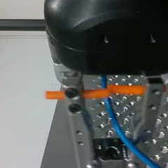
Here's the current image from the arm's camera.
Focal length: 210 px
Measured from the camera, the short orange bar at [124, 90] is 71 millimeters away.
Given the surface at [3, 80] and the surface at [118, 119], the farther one from the lens is the surface at [3, 80].
The camera sees the surface at [42, 73] at a depth of 1493 millimeters.
The surface at [30, 133] sits 1097 millimeters from the camera.
The surface at [77, 144] appears at a camera distance of 86 millimeters.
